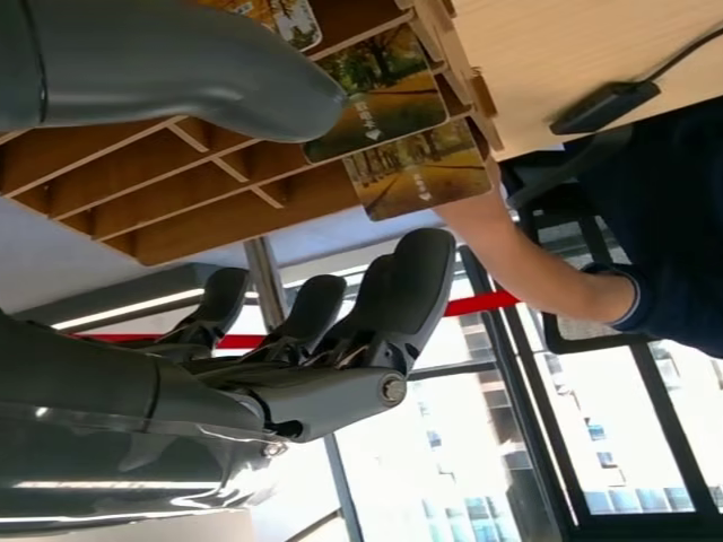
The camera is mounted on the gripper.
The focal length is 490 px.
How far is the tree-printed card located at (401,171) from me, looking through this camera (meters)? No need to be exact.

About 0.12 m from the camera.

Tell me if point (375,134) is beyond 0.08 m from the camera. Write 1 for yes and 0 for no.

1

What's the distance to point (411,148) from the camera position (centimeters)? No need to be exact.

11 cm or so.

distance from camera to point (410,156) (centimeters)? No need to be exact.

Maybe 12 cm.

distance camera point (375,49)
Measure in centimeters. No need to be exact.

Roughly 10 cm from the viewpoint.

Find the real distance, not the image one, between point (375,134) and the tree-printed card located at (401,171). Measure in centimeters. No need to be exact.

Roughly 2 cm.

